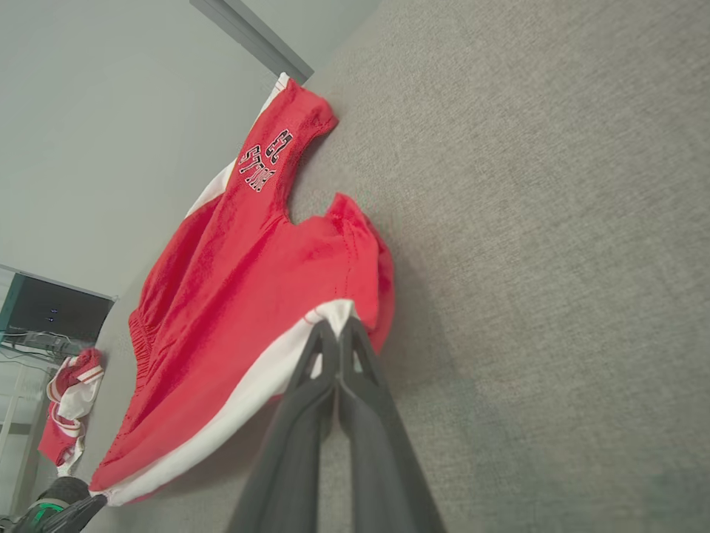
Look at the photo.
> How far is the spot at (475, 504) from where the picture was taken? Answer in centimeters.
Looking through the camera, the spot at (475, 504) is about 13.5 centimeters away.
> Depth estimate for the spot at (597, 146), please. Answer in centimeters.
Along the camera's viewing axis, the spot at (597, 146) is 15.5 centimeters out.
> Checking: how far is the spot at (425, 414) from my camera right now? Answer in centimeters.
The distance from the camera to the spot at (425, 414) is 15.9 centimeters.
